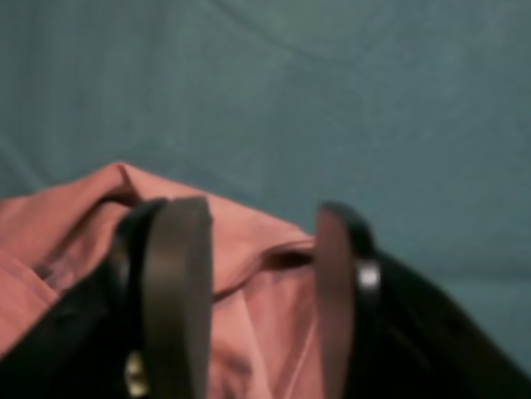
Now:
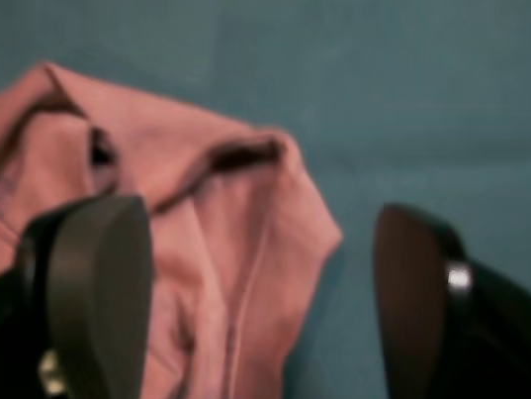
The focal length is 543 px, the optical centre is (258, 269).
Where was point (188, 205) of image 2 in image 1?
[239, 298]
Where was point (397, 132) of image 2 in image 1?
[431, 250]
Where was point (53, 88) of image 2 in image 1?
[124, 184]
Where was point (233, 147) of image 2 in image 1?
[285, 248]
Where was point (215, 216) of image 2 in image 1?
[263, 311]
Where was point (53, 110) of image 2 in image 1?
[122, 202]
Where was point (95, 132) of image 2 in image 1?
hidden
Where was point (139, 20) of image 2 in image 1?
[202, 129]
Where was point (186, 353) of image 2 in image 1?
out of view
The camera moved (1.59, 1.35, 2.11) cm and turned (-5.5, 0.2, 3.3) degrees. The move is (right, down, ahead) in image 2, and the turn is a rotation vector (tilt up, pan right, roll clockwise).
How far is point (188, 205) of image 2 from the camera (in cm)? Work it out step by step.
Same point in image 1: (239, 298)
Lens distortion: small
Without the rotation = (239, 298) rotated by (5.5, -0.2, -3.3) degrees = (237, 247)
Parallax in x = 237 - 188 = 49 px
Pixels from centre = 237 - 258 = -21 px
Depth = (focal length * move right - pixels from centre * move ahead) / parallax = (543 * 1.59 - (-21) * 2.11) / 49 = (863.37 - (-44.31)) / 49 = 907.68 / 49 = 18.5 cm
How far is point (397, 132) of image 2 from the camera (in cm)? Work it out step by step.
Same point in image 1: (431, 250)
Lens distortion: small
Without the rotation = (431, 250) rotated by (5.5, -0.2, -3.3) degrees = (428, 188)
Parallax in y = 188 - 132 = 56 px
Pixels from centre = 188 - 269 = -81 px
Depth = (focal length * move down - pixels from centre * move ahead) / parallax = (543 * 1.35 - (-81) * 2.11) / 56 = (733.05 - (-170.91)) / 56 = 903.96 / 56 = 16.1 cm
